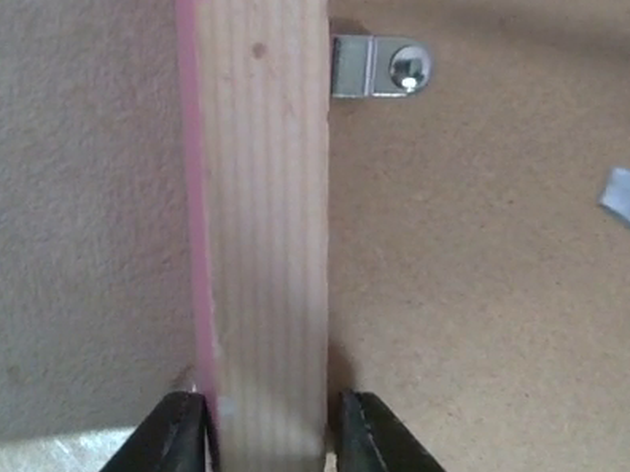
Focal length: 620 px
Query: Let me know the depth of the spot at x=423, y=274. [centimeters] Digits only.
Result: 9.7
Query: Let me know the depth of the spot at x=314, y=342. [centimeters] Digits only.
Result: 8.1
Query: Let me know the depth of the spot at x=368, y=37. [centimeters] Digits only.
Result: 8.1
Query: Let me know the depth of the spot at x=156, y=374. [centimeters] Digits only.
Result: 9.7
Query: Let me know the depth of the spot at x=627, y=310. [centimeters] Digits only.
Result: 11.2
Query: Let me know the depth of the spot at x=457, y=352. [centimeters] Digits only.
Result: 10.3
